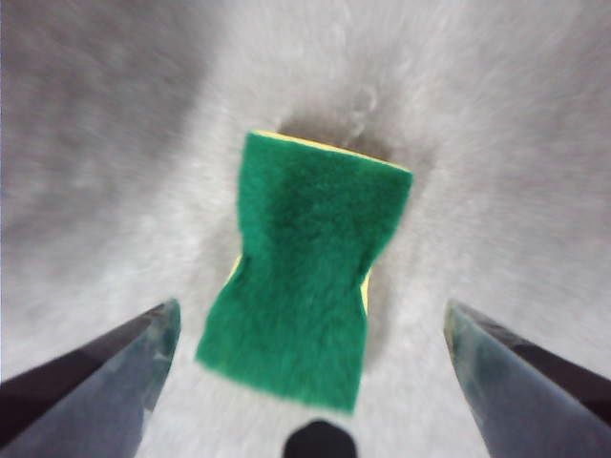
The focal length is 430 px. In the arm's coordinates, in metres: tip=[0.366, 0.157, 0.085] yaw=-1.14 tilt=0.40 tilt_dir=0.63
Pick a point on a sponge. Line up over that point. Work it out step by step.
Sponge: pixel (321, 205)
Going straight down, the gripper lands at: (319, 296)
Gap right in the picture ≈ 0.000 m
Gap up in the picture ≈ 0.035 m
Picture right, in the arm's axes = (cos(yaw), sin(yaw)) = (cos(-1.14), sin(-1.14)) = (0.418, -0.909)
Picture up, in the arm's axes = (-sin(yaw), cos(yaw)) = (0.909, 0.418)
Move = gap right * picture right + gap up * picture up = 0.000 * (0.418, -0.909) + 0.035 * (0.909, 0.418) = (0.032, 0.015) m
Goal = tip + move = (0.366, 0.157) + (0.032, 0.015) = (0.398, 0.172) m
Distance to move = sqrt(0.032^2 + 0.015^2) = 0.035 m
Already lined up (within 0.02 m)? 0.035 >= 0.02, so no
